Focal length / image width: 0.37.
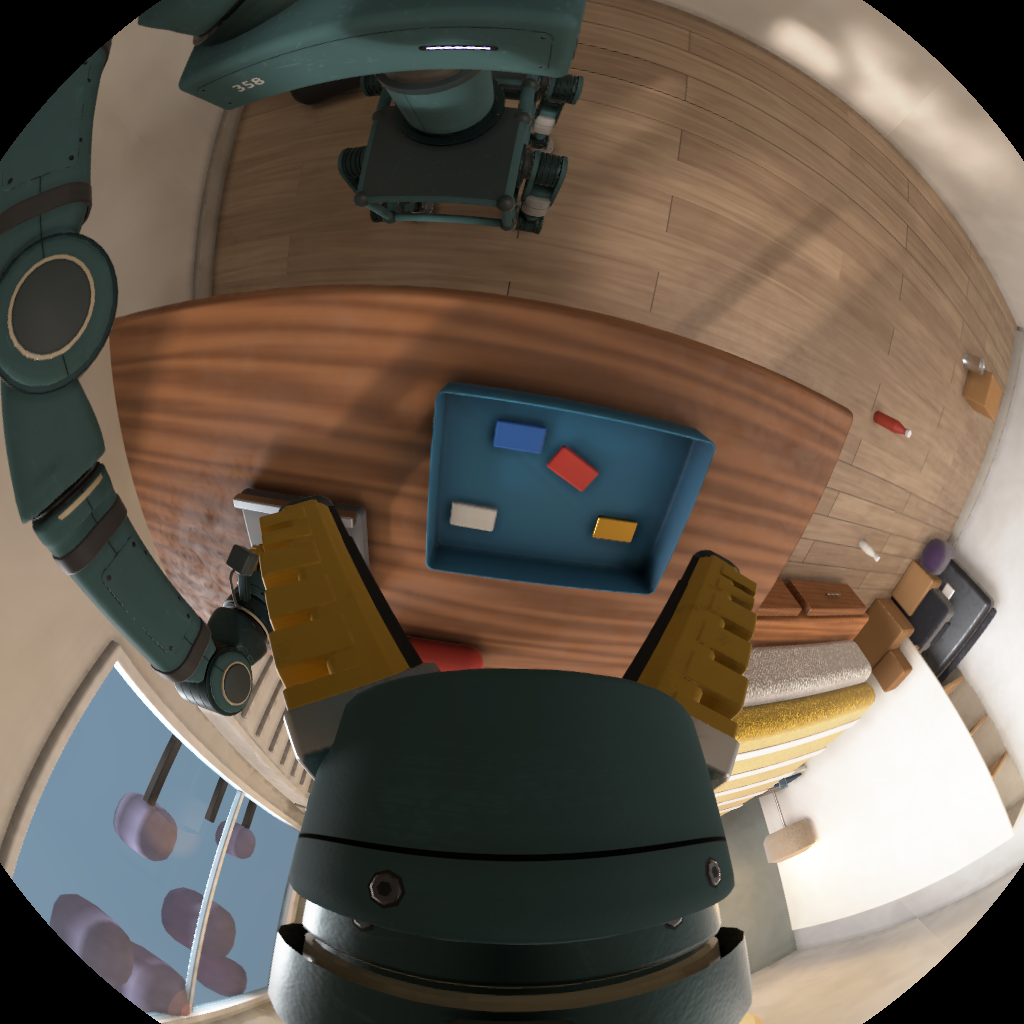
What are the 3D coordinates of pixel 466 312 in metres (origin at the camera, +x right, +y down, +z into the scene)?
(-0.047, -0.204, 0.345)

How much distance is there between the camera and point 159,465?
0.425 metres

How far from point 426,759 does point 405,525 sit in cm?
46.1

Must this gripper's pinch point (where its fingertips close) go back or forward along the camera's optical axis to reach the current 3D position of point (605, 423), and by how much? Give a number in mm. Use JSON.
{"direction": "forward", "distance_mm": 284}

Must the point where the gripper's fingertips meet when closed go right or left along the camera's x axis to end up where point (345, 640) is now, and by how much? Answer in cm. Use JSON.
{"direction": "left", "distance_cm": 3.1}

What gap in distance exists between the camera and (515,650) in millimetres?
600

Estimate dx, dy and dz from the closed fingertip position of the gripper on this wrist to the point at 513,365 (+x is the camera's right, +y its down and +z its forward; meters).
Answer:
(0.001, -0.171, 0.256)

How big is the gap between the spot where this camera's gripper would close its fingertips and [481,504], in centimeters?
34.1

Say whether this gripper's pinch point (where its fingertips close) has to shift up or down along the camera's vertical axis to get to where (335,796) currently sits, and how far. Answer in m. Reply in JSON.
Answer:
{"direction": "down", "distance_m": 0.018}

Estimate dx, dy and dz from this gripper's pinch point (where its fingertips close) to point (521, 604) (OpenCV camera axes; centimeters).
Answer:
(1.3, 12.1, 42.7)

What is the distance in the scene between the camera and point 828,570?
1539 millimetres

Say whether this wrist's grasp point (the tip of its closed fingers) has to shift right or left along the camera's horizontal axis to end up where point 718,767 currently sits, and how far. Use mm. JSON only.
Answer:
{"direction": "right", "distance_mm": 34}

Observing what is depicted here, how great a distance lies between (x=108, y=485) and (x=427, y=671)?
0.916 ft

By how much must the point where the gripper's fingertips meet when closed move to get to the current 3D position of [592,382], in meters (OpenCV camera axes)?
(0.086, -0.156, 0.264)

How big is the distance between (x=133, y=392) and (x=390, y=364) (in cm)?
47.9

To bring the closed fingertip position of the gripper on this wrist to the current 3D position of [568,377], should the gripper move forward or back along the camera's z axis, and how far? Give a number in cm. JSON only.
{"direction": "forward", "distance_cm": 26.2}

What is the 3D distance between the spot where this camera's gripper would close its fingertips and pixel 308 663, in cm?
7.2

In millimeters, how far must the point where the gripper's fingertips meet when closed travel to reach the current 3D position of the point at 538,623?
477

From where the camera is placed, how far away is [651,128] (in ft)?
2.175

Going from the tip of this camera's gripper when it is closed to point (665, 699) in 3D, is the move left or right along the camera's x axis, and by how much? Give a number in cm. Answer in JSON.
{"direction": "right", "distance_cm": 2.1}
